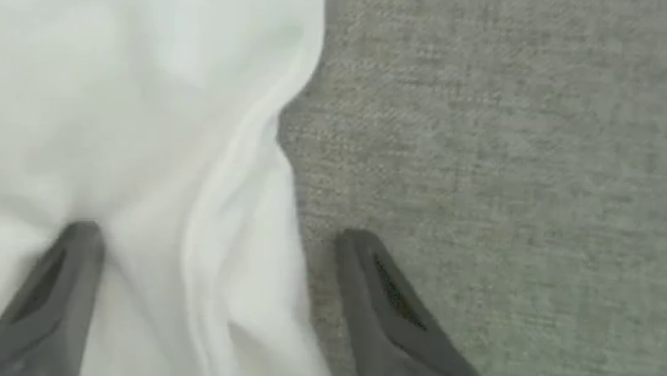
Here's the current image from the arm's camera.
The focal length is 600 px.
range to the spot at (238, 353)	9.7 centimetres
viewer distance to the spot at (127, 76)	10.5 centimetres
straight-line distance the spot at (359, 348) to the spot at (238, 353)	2.0 centimetres
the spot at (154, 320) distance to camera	9.7 centimetres
